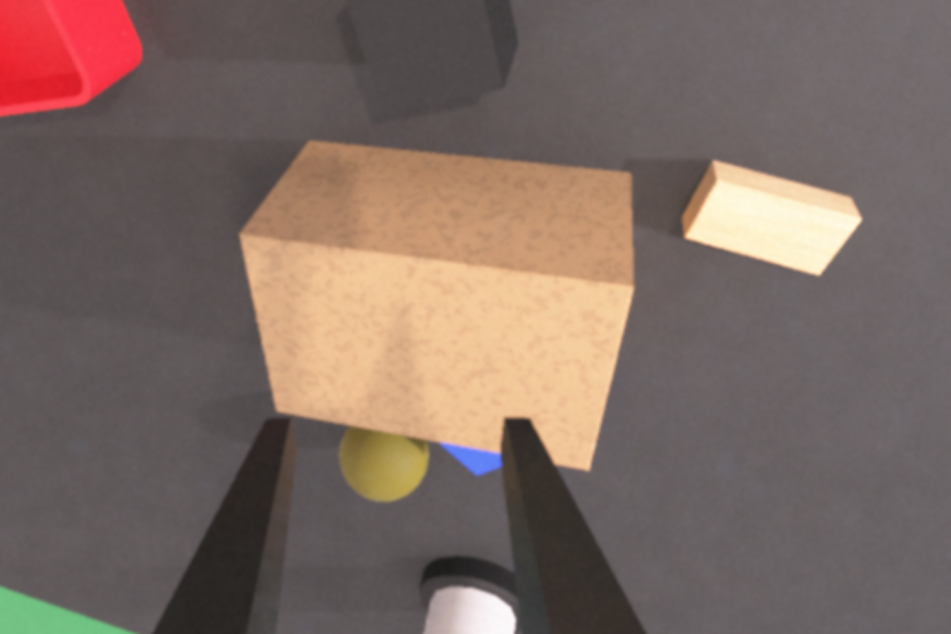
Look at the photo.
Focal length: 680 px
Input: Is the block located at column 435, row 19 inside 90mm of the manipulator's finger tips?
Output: nope
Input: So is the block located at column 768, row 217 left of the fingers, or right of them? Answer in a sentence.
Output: With respect to the fingers, the block located at column 768, row 217 is located on the right.
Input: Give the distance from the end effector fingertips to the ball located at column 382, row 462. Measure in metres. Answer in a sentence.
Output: Measured from the fingertips, the ball located at column 382, row 462 is 0.308m away.
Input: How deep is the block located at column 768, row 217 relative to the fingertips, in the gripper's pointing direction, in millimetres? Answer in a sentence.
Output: Depth-wise, along the approach, the block located at column 768, row 217 lies in front of the fingers by 167mm.
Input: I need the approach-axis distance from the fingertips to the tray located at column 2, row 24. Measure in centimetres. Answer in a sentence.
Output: Only counting the approach direction, the tray located at column 2, row 24 is forward of the fingertip plane by 27.0cm.
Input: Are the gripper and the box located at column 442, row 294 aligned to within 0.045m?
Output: nope
